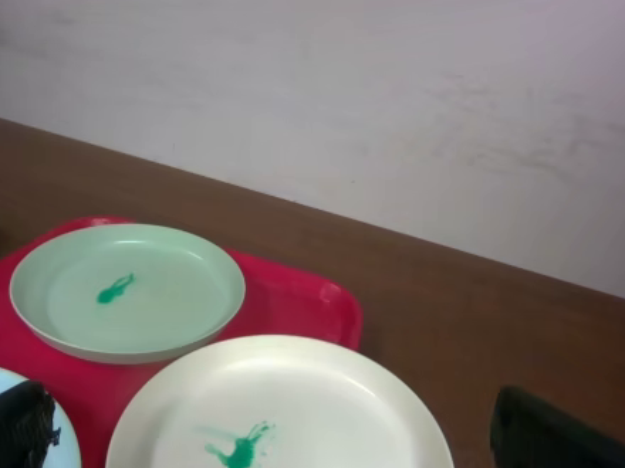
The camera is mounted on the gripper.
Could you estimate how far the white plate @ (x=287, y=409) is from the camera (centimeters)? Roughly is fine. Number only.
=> 31
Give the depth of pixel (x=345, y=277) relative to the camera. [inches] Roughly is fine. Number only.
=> 20
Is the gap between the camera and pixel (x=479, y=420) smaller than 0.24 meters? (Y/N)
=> N
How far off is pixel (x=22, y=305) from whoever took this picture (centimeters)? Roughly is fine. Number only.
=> 32
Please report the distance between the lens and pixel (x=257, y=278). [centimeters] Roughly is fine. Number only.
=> 45
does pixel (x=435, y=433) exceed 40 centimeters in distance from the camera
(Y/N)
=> N
